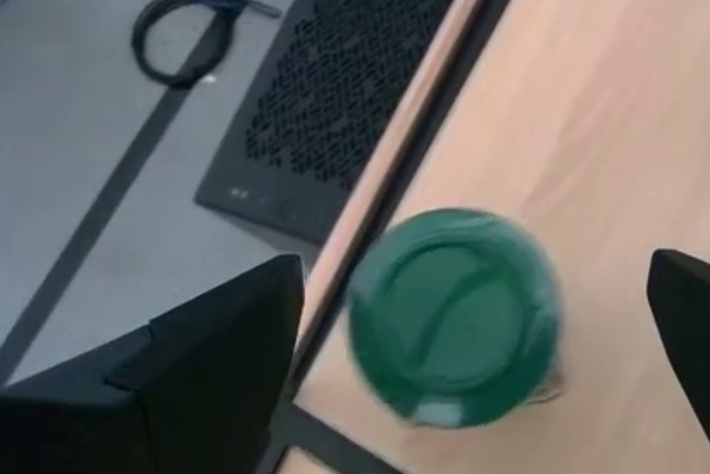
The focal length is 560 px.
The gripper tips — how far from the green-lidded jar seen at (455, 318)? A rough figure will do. Close to 1 centimeter.
